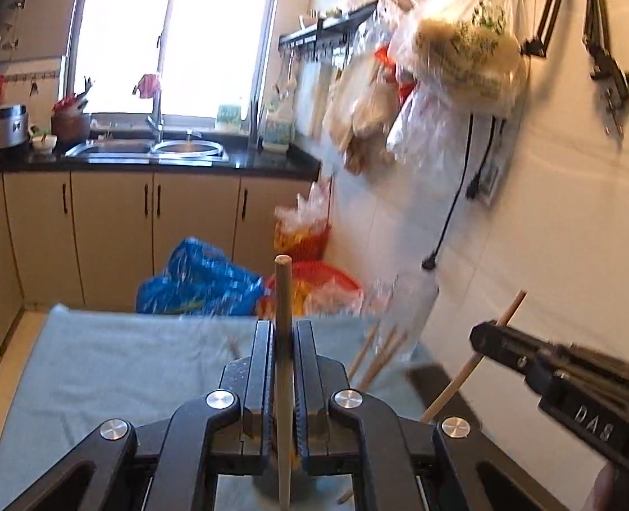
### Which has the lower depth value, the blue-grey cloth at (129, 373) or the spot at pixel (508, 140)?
the blue-grey cloth at (129, 373)

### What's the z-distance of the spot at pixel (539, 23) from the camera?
40.7 centimeters

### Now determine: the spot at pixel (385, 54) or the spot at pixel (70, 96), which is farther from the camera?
the spot at pixel (70, 96)

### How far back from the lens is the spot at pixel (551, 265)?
50.9 centimeters

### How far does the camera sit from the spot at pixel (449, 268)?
76.5 centimeters

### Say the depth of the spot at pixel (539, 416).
49.4 centimeters

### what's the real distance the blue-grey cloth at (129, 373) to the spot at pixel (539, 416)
71.0 centimeters

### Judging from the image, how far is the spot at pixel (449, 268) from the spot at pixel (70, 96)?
179.1 centimeters

